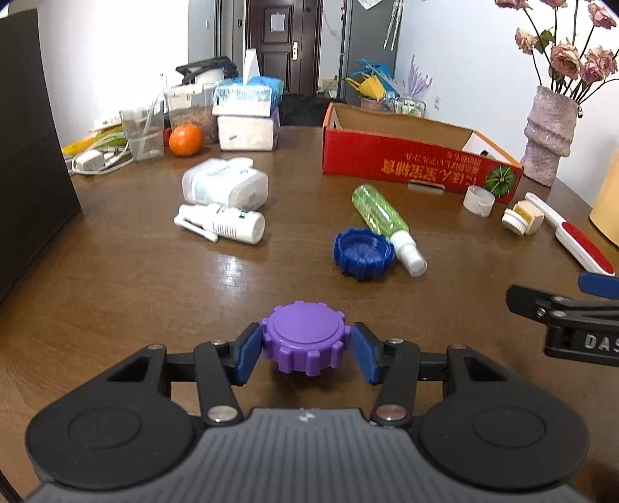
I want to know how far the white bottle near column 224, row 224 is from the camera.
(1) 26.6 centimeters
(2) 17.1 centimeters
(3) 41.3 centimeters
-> 1
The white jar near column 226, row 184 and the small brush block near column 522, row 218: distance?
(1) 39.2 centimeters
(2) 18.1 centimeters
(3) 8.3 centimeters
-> 1
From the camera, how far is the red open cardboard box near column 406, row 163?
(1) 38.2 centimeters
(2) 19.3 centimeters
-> 1
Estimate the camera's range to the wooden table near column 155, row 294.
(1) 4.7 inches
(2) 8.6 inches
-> 2
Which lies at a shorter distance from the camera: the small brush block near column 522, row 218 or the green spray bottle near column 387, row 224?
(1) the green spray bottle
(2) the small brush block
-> 1
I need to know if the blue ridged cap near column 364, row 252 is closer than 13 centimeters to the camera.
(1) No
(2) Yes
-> 1
